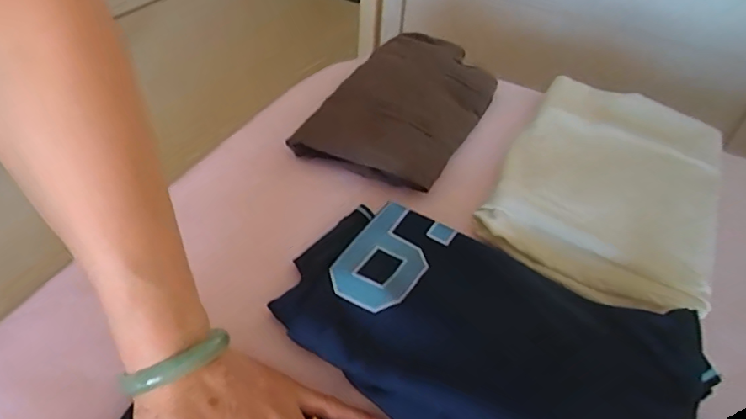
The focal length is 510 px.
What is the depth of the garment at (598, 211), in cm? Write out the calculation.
Edge pixels: (476, 210), (707, 313)
Real size ~ 25.3 cm
Size in the image = sqrt((707 - 476)**2 + (313 - 210)**2) = 253 px
Depth = focal length * real size / size in the image = 510 * 25.3 / 253 = 51.0 cm
